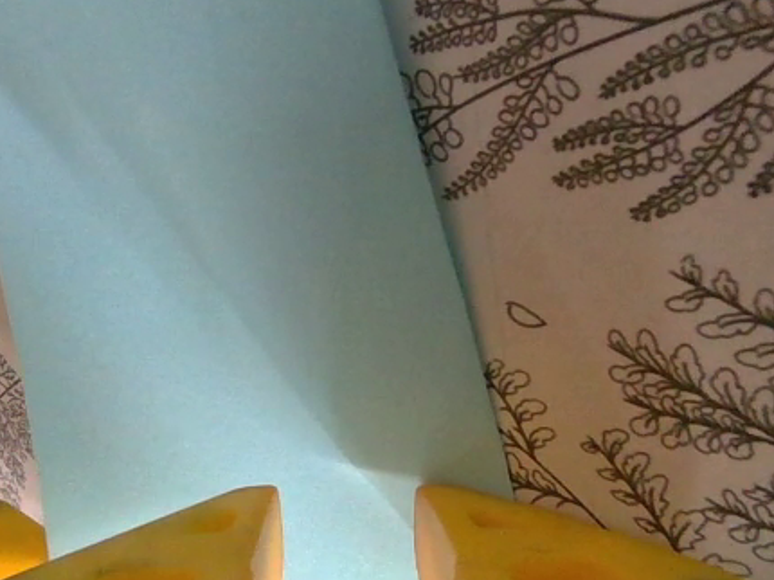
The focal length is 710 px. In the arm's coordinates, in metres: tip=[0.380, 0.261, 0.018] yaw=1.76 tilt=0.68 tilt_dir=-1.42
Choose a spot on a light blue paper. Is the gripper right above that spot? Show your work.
Light blue paper: pixel (236, 299)
Where the gripper would land: (377, 497)
Gap right in the image ≈ -0.023 m
Gap up in the image ≈ 0.025 m
Image right, in the arm's axes = (cos(yaw), sin(yaw)) = (cos(1.76), sin(1.76)) = (-0.188, 0.982)
Image up, in the arm's axes = (-sin(yaw), cos(yaw)) = (-0.982, -0.188)
Move = gap right · image right + gap up · image up = -0.023 · (-0.188, 0.982) + 0.025 · (-0.982, -0.188) = (-0.020, -0.027) m
Target = tip + move = (0.380, 0.261) + (-0.020, -0.027) = (0.360, 0.234) m
Distance to move = √((-0.020)² + (-0.027)²) = 0.034 m
Lined up (within 0.02 m)? 0.034 ≥ 0.02, so no
